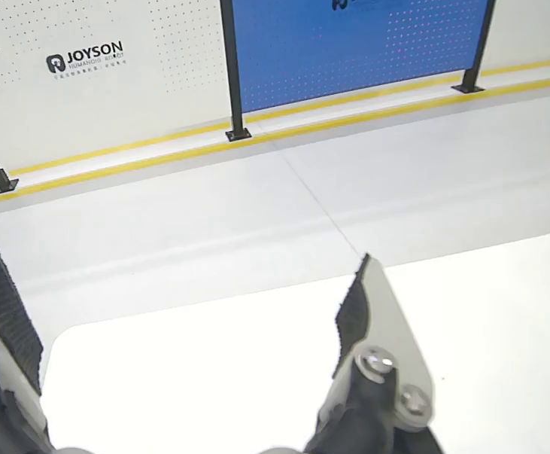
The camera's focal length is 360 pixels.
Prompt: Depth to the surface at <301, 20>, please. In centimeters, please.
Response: Around 191.5 centimeters

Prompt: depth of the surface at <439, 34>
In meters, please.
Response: Around 2.207 meters

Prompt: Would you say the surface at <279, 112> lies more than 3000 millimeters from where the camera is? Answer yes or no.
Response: No

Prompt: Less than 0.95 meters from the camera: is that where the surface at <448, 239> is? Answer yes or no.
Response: No

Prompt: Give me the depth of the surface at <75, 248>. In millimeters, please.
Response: Around 1466 millimeters

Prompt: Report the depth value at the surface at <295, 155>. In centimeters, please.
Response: Around 192.1 centimeters

